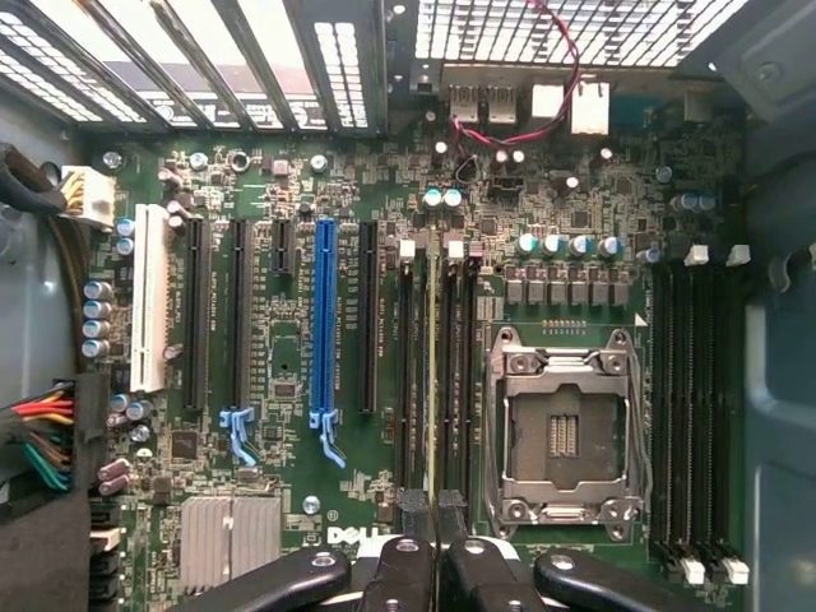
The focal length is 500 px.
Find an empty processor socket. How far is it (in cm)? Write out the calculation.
Location: (568, 435)
Opposite edges: (562, 344), (562, 523)
Apparent span = 523 − 344 = 179 px
Real span ≈ 8.6 cm
Distance = focal length × real span ÷ apparent span = 500 × 8.6 ÷ 179 = 24.0 cm
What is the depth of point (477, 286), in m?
0.245
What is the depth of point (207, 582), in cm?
23.3
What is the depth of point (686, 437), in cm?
24.3
